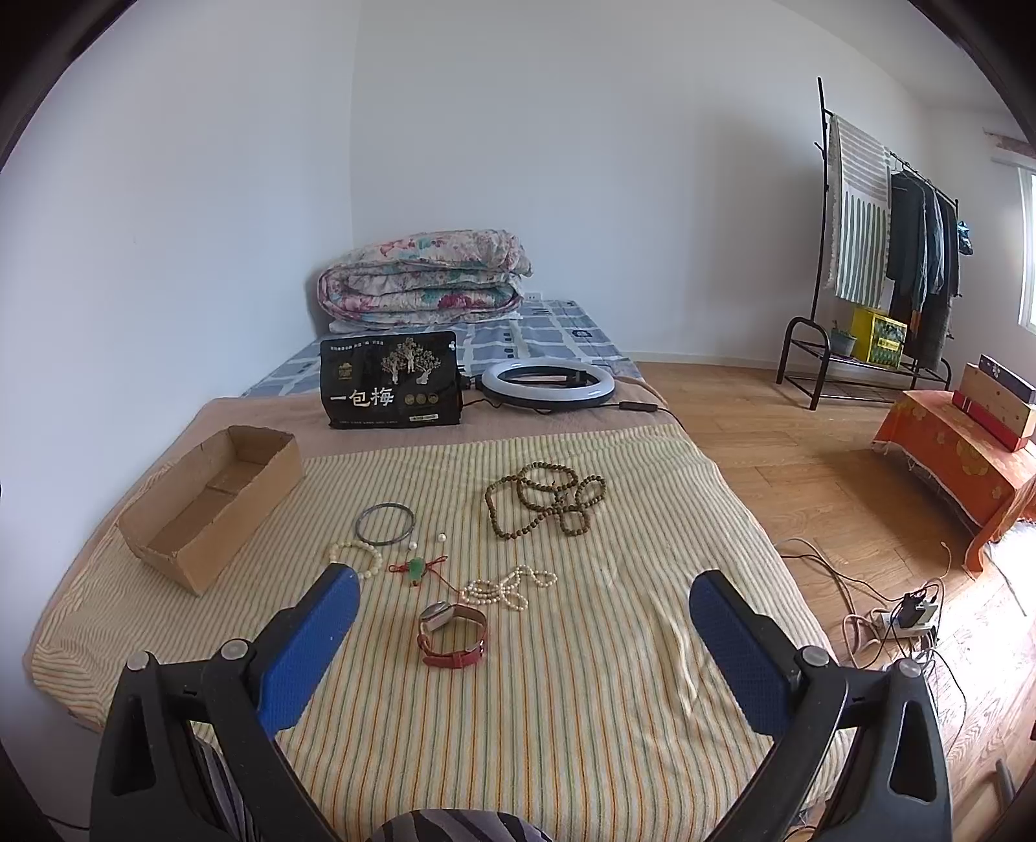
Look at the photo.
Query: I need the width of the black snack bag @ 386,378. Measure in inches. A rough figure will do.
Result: 6
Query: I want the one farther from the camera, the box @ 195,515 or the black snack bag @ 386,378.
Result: black snack bag
